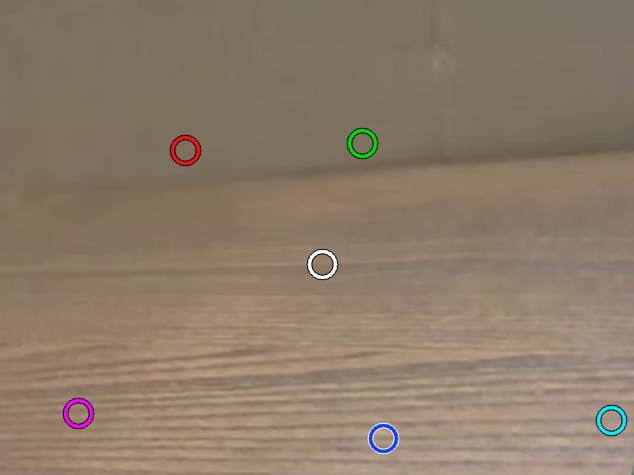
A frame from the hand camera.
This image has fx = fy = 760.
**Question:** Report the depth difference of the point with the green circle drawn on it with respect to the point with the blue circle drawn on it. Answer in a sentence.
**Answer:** Along the optical axis, the point with the green circle drawn on it is offset behind the point with the blue circle drawn on it by 281 mm.

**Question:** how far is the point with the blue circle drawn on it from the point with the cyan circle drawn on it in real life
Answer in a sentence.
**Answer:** The real-world distance between the point with the cyan circle drawn on it and the point with the blue circle drawn on it is approximately 104 mm.

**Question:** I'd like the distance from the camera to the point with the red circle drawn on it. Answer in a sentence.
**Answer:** From where the picture was taken, the point with the red circle drawn on it is about 689 mm away.

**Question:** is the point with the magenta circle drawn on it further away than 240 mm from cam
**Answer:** Yep.

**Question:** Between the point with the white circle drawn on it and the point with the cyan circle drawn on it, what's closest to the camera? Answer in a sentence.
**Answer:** Between the point with the white circle drawn on it and the point with the cyan circle drawn on it, the one that comes first in depth is the point with the cyan circle drawn on it.

